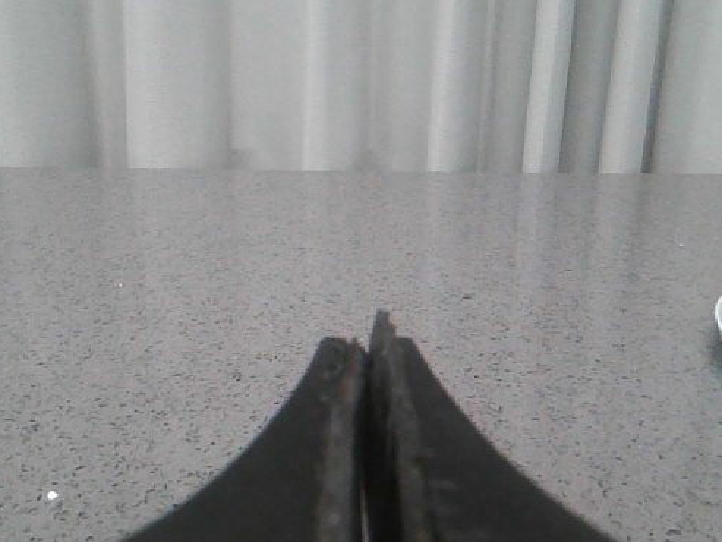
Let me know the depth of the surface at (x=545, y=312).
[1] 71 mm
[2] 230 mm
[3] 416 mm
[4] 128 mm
[3]
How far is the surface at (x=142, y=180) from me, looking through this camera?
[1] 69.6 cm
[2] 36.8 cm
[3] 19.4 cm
[1]
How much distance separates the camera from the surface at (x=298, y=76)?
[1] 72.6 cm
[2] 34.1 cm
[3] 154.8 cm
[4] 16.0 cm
[1]
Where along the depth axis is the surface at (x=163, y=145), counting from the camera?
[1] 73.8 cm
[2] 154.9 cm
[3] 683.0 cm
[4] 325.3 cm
[1]
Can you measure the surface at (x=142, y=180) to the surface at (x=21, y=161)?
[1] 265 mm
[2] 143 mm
[2]
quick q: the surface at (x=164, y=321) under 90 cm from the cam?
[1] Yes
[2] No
[1]
